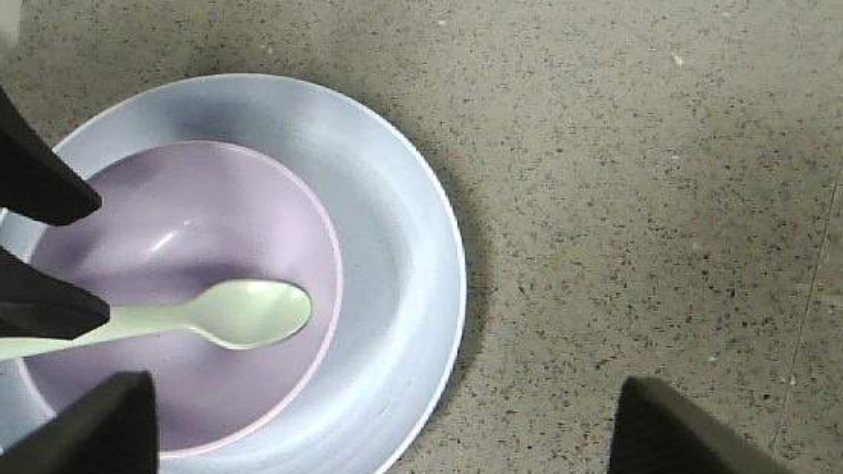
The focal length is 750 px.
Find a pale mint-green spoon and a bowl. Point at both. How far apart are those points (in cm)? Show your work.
Pale mint-green spoon: pixel (241, 314), depth ≈ 33.9 cm
Bowl: pixel (197, 215), depth ≈ 36.0 cm
Gap across the image ≈ 5.2 cm
Depth gap = 36.0 - 33.9 = 2.1 cm
Straight-line distance = √(gap across the image² + depth gap²) = √(5.2² + 2.1²) = 5.6 cm
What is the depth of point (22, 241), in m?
0.345
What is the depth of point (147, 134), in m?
0.380
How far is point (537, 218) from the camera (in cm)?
37.0
